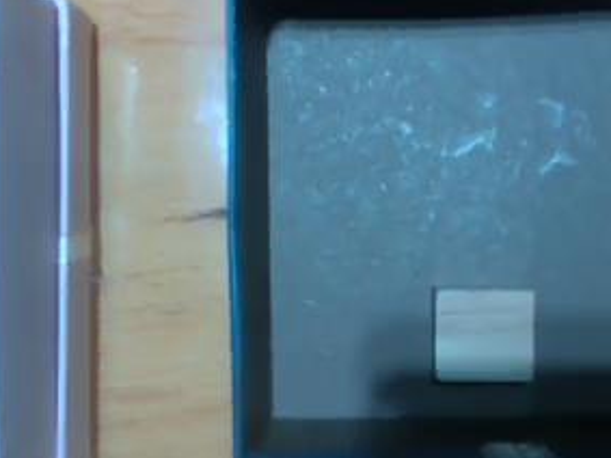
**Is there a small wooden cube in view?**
yep

